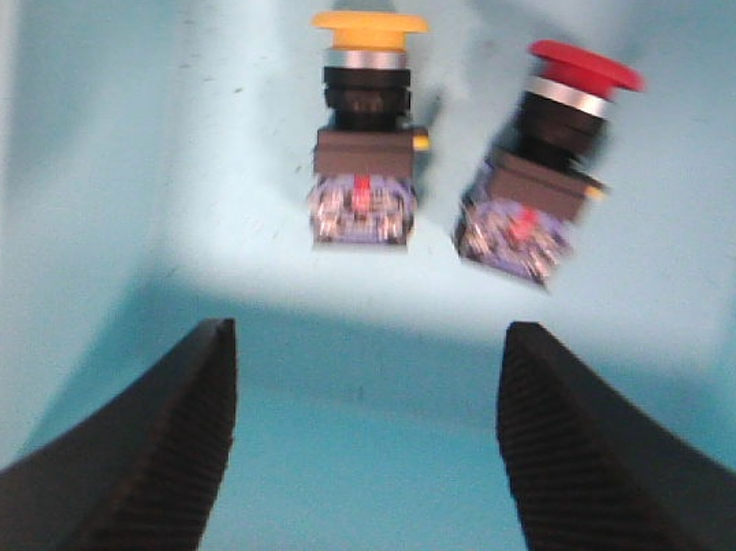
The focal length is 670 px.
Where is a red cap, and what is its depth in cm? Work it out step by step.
Pixel: (572, 66)
Edge pixels: (530, 51), (639, 89)
Apparent size = √((639 − 530)² + (89 − 51)²) = 115 px
Physical size ≈ 3.7 cm
Depth = focal length × physical size ÷ apparent size = 670 × 3.7 ÷ 115 = 21.6 cm
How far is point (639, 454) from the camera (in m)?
0.07
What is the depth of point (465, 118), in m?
0.25
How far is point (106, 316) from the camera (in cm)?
22.8
